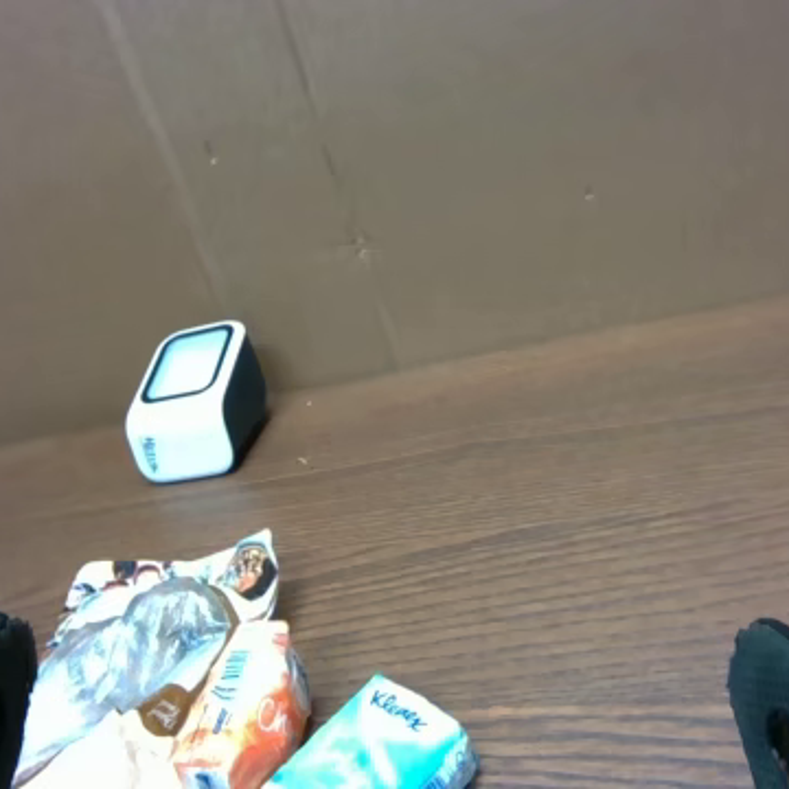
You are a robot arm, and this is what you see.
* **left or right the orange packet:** left
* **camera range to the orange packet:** 27.0 centimeters
